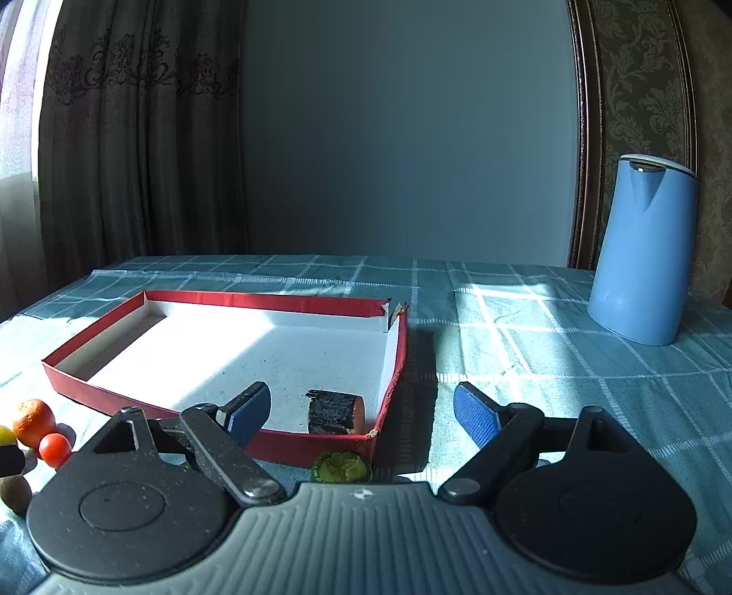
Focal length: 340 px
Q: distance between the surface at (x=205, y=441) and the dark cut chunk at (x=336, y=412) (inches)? 5.2
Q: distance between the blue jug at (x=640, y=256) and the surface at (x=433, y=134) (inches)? 32.9
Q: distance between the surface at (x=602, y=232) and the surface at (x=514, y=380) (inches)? 30.6
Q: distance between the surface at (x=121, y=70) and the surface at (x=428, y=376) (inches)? 43.3
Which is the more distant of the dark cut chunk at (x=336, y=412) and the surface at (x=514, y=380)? surface at (x=514, y=380)
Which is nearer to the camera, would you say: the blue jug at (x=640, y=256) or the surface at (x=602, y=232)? blue jug at (x=640, y=256)
